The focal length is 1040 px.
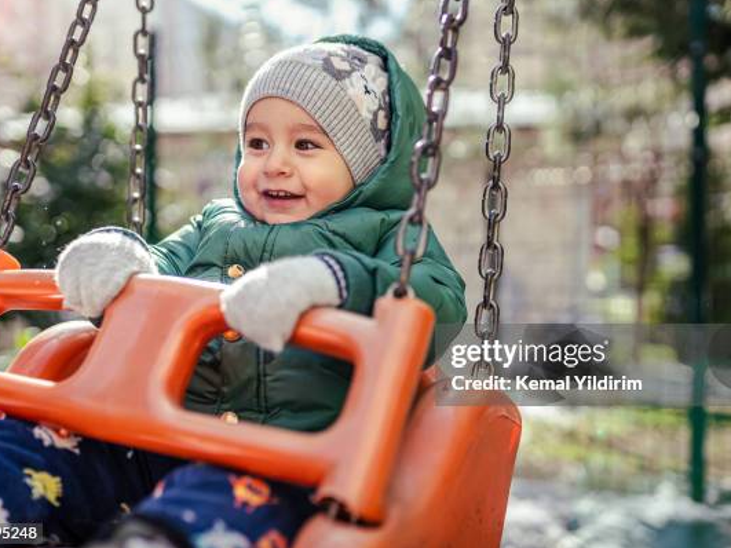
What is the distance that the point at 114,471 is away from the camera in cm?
114

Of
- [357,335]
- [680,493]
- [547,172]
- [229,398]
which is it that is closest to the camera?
[357,335]

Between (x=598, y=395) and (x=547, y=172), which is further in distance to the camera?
(x=547, y=172)

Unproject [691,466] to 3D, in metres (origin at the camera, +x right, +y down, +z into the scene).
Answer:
(0.97, 0.57, 3.08)

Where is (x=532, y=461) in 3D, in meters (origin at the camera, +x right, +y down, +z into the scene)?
(0.61, 0.69, 3.82)

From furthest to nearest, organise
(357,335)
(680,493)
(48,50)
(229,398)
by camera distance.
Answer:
(48,50)
(680,493)
(229,398)
(357,335)

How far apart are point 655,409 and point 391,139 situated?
106 inches

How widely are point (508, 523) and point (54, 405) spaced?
2.06 m

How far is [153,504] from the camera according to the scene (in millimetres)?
884

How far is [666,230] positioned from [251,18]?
76.5 inches

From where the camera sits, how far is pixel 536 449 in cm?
398

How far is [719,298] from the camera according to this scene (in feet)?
12.3

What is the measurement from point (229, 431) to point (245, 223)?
1.56ft

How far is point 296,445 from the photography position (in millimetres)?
892

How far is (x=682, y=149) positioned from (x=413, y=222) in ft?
10.9

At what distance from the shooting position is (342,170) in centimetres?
133

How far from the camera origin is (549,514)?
298cm

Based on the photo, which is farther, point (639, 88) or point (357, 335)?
point (639, 88)

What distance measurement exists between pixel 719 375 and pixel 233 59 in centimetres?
288

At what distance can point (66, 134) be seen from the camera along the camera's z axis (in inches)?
157

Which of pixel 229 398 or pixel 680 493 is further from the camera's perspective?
pixel 680 493

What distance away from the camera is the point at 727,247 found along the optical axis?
3.84 m

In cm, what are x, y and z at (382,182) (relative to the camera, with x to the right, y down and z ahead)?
(2, -12, 133)
